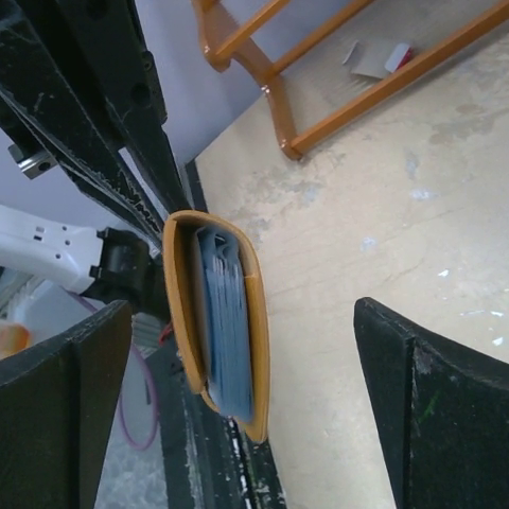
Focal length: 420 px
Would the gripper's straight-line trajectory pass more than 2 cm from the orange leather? Yes.
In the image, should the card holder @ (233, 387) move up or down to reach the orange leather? up
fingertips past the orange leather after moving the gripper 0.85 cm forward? No.
